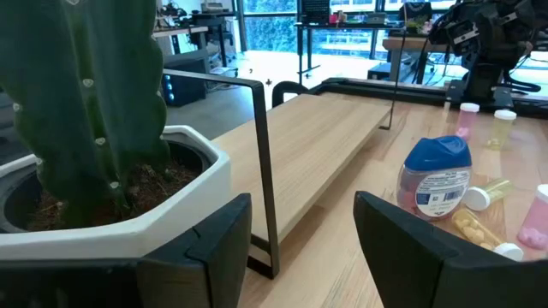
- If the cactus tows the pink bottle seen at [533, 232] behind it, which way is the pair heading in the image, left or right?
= left
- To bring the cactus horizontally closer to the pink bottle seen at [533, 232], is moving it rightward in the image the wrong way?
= no
